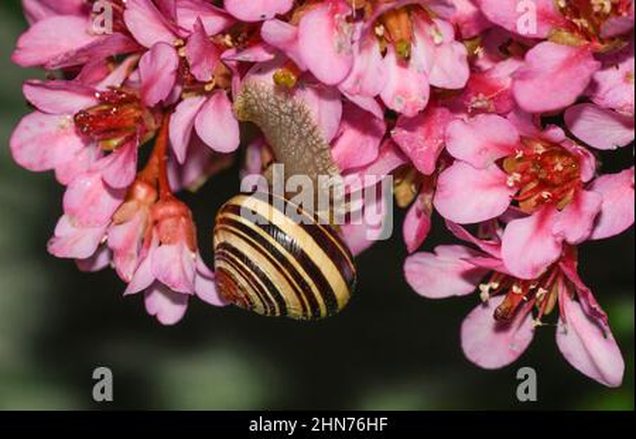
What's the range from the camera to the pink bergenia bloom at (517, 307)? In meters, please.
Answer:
The camera is 0.236 meters from the pink bergenia bloom at (517, 307).
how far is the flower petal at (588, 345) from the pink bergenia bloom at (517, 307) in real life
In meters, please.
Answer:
About 0.011 meters, straight-line.
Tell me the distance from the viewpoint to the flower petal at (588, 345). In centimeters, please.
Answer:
The depth is 22.9 centimeters.
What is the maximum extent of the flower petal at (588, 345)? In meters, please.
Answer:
It's 0.013 meters long.
